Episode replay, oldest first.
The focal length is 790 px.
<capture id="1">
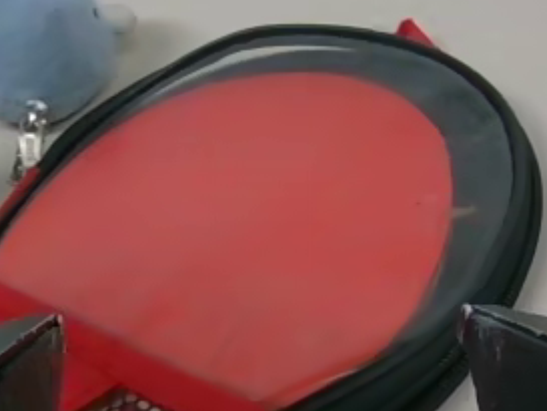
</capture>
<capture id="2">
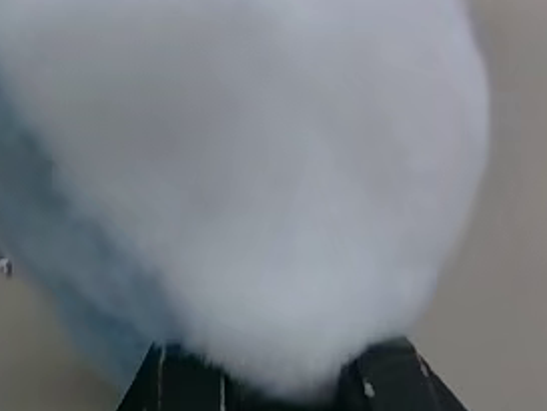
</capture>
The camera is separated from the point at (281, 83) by 0.081 m.
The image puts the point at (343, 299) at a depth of 0.078 m.
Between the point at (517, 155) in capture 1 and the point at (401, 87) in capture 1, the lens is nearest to the point at (517, 155) in capture 1.
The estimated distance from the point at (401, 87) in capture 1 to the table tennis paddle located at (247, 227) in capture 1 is 0.068 m.
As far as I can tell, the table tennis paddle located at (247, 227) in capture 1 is 0.230 m from the camera.
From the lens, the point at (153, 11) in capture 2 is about 0.081 m away.
